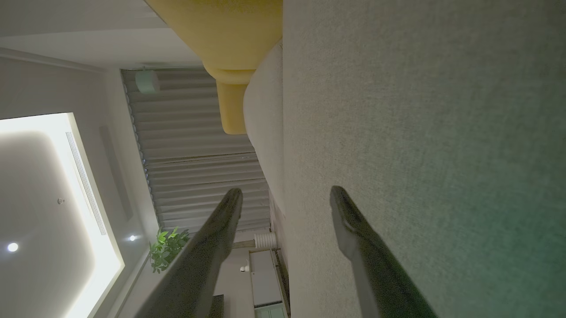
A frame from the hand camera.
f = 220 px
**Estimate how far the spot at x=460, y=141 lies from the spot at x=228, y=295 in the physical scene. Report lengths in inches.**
About 134 in.

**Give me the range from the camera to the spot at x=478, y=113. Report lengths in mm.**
About 75 mm.

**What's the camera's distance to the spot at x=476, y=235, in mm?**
About 82 mm.

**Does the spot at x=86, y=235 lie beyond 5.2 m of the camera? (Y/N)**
N.

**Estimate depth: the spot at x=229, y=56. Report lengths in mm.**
About 1017 mm.

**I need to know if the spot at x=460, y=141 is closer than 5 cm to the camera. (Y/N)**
N.

